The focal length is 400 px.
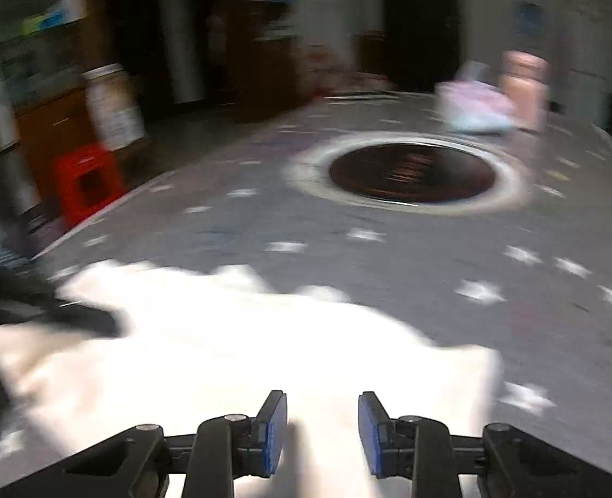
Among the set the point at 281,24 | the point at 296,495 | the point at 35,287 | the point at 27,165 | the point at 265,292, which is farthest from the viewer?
the point at 281,24

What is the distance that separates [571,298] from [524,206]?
6.41 inches

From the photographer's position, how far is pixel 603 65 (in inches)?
118.22

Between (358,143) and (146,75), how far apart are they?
452.4cm

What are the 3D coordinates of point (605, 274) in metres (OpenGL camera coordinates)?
(0.258, -0.013, -0.277)

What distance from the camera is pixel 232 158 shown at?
2.001 ft

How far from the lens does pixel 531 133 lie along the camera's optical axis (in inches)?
25.86

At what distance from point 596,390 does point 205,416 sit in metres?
0.226

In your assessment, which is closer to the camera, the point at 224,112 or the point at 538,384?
the point at 538,384

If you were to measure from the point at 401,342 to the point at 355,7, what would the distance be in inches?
181.10

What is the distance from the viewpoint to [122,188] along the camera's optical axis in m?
1.984

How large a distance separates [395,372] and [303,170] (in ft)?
1.235

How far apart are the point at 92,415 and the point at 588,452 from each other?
0.901 ft

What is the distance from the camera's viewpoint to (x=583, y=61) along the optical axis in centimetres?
308.2

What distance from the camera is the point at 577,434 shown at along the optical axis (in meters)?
0.162

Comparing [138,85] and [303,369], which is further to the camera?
[138,85]

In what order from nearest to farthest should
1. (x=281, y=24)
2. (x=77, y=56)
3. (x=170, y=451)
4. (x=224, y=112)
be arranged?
(x=170, y=451) < (x=77, y=56) < (x=281, y=24) < (x=224, y=112)

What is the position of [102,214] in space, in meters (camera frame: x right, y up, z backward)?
(-0.276, 0.054, -0.496)

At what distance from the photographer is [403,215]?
0.387 m

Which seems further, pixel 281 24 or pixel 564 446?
pixel 281 24

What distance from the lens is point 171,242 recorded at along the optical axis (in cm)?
38.9

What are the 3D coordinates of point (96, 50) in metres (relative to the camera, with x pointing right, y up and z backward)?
(-1.277, 1.263, -2.018)

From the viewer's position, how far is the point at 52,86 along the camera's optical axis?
6.169 ft
